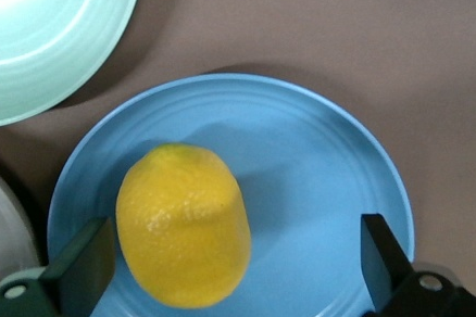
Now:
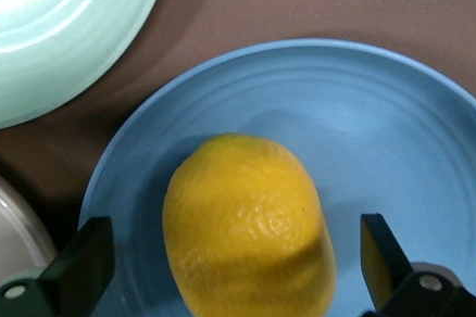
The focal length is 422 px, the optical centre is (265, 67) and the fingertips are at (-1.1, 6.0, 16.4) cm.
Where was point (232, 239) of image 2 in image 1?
[165, 223]
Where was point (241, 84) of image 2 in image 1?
[187, 102]
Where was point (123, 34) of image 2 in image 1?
[97, 54]
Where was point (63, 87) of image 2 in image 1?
[45, 96]
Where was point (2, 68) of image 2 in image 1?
out of view
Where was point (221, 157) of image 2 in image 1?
[163, 162]
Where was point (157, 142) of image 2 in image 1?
[117, 143]
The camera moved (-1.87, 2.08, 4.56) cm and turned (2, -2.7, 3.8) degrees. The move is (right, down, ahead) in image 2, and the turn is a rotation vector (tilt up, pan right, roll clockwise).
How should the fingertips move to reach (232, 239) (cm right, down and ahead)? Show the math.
Same point in image 1: (165, 223)
Lens distortion: small
Without the rotation = (165, 223) rotated by (-2, 2.7, -3.8) degrees = (196, 244)
Shift in x = 196 - 232 = -36 px
Pixels from centre = 196 - 265 = -69 px
Depth = (focal length × move right - pixels from centre × move ahead) / shift = (422 × (-1.87) - (-69) × 4.56) / (-36) = (-789.14 - (-314.64)) / (-36) = -474.5 / (-36) = 13.2 cm
Right of the camera = (x - centre x) × depth / focal length = (232 - 265) × 13.2 / 422 = -1.0 cm
Down from the camera = (y - centre y) × depth / focal length = (239 - 67) × 13.2 / 422 = 5.4 cm
From the fingertips = (right, down, depth) - fingertips = (-1.0, 5.4, 13.2) - (-1.1, 6.0, 16.4) = (0.1, -0.6, -3.2) cm
Would the fingertips close on that exact spot? maybe
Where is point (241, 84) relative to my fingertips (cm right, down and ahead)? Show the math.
Same point in image 1: (187, 102)
Lens distortion: small
Without the rotation = (187, 102) rotated by (-2, 2.7, -3.8) degrees = (210, 121)
Shift in y = 121 - 84 = 37 px
Pixels from centre = 121 - 67 = 54 px
Depth = (focal length × move down - pixels from centre × move ahead) / shift = (422 × 2.08 - 54 × 4.56) / 37 = (877.76 - 246.24) / 37 = 631.52 / 37 = 17.1 cm
Right of the camera = (x - centre x) × depth / focal length = (241 - 265) × 17.1 / 422 = -1.0 cm
Down from the camera = (y - centre y) × depth / focal length = (84 - 67) × 17.1 / 422 = 0.7 cm
From the fingertips = (right, down, depth) - fingertips = (-1.0, 0.7, 17.1) - (-1.1, 6.0, 16.4) = (0.1, -5.3, 0.7) cm
Would the fingertips close on that exact spot? no
